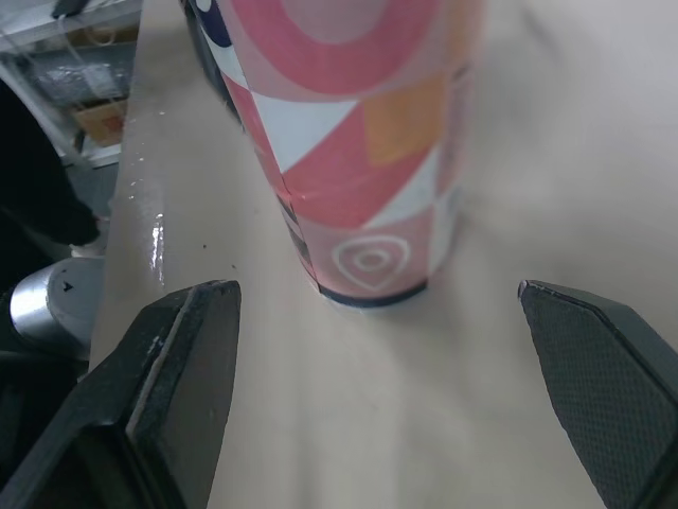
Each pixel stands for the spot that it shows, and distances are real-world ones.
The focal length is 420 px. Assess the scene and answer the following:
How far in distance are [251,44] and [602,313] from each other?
3.12 inches

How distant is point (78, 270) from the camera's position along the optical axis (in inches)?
12.96

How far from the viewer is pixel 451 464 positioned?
4.43 inches

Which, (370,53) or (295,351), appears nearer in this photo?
(370,53)

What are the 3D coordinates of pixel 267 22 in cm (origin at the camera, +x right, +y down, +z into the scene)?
(-1.2, -3.9, 6.9)

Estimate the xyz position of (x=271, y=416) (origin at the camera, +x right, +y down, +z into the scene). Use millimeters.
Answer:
(-21, 49, 127)

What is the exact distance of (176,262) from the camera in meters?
0.166

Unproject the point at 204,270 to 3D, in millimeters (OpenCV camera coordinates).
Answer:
(-52, 5, 162)

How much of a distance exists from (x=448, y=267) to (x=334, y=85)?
0.089 metres

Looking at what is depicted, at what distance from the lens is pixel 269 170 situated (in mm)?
101

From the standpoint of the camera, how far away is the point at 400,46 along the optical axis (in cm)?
7.2

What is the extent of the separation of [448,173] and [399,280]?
0.039m

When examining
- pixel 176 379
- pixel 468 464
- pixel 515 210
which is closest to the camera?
pixel 176 379

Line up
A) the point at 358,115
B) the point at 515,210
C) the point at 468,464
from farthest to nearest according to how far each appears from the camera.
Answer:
the point at 515,210, the point at 468,464, the point at 358,115

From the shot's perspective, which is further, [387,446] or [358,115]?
[387,446]

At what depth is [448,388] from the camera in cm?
12.4

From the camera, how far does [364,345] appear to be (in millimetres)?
136

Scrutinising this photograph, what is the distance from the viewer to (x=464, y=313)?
0.449 ft

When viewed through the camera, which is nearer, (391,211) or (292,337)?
(391,211)

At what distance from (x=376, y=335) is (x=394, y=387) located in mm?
18

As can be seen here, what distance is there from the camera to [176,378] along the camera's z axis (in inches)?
2.42

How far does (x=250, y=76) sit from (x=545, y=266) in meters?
0.114
